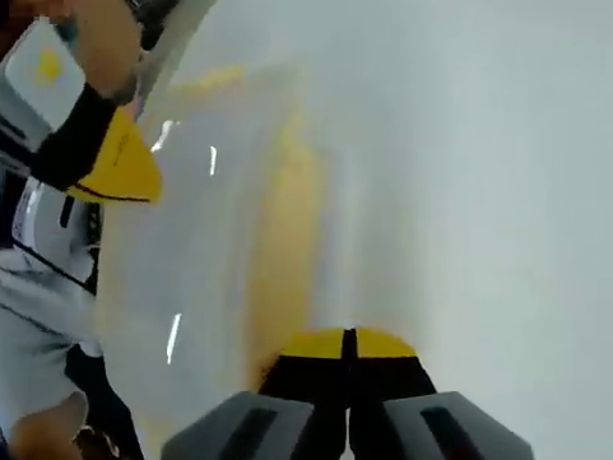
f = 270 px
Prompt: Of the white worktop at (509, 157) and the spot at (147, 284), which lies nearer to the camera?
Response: The white worktop at (509, 157)

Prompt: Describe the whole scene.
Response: A gripper with yellow-tipped fingers points at a smooth, pale surface with blurry yellow and grey reflections on it. At the left, another grey, black and yellow gripper device is partly in view, along with part of a person in light clothing.

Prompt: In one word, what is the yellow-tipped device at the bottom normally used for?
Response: Gripping

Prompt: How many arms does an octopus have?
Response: An octopus has eight arms.

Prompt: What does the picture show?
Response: It shows a close view of a shiny, pale surface with a yellow-and-black gripper at the bottom and a similar device at the left.

